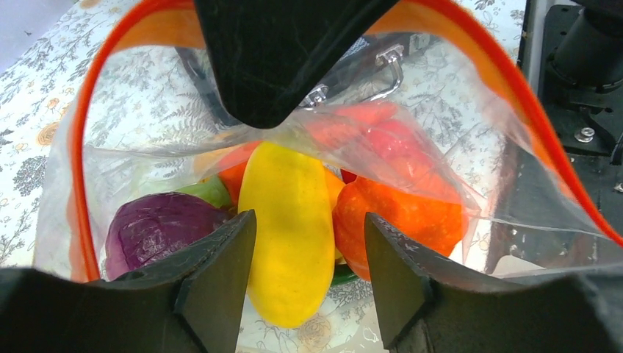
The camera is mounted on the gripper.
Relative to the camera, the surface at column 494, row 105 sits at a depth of 327 mm.
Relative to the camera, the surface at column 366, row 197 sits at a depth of 179 mm.
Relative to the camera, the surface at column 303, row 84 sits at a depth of 64 mm.
